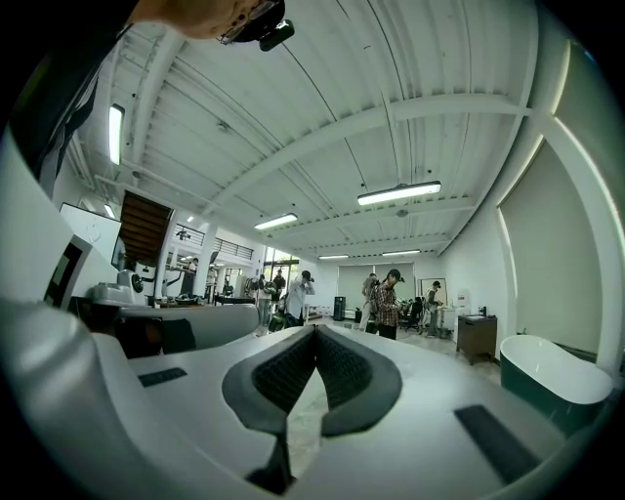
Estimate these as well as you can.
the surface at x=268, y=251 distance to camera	5.61m
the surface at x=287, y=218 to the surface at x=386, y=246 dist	3.26m
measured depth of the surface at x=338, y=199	2.70m
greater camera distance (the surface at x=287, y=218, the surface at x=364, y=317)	the surface at x=364, y=317
